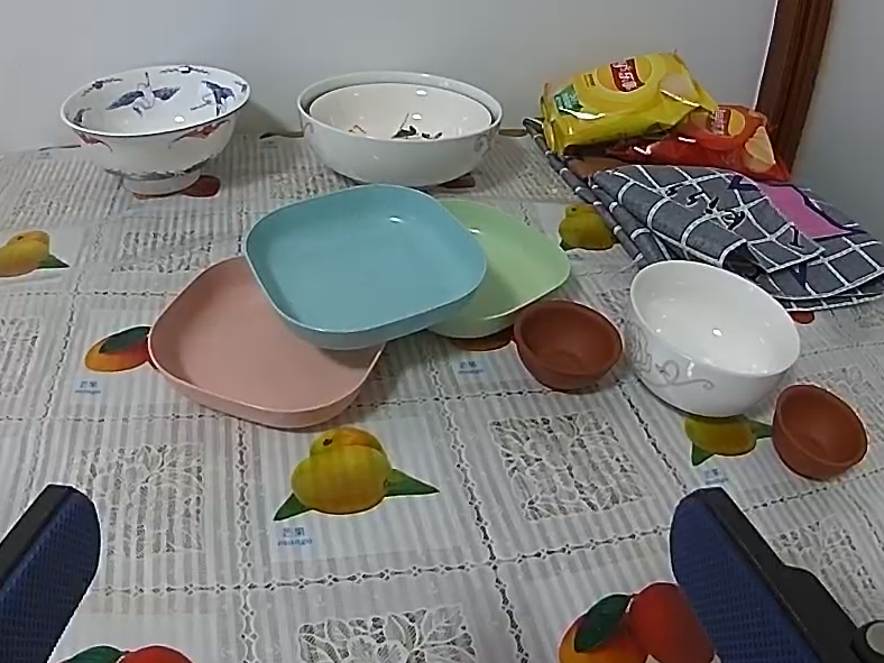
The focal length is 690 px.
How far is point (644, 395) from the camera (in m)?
0.432
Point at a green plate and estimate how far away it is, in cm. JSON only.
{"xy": [524, 268], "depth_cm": 53.3}
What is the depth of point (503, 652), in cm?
28.6
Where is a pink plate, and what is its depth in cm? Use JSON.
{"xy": [219, 339], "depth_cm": 44.4}
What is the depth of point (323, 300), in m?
0.455
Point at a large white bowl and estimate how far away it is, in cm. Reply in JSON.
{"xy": [419, 141], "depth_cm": 56.9}
